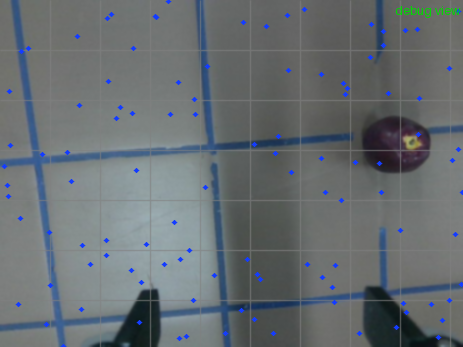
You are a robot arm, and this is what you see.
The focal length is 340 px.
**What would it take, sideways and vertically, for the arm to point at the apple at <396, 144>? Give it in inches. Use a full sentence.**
Aligning the claw with the apple at <396, 144> in the end effector's frame takes 7.1 inches to the right and 2.6 inches up.

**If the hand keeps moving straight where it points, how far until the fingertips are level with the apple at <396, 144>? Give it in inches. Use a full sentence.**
The approach depth from the fingertips to the apple at <396, 144> is about 9.9 inches.

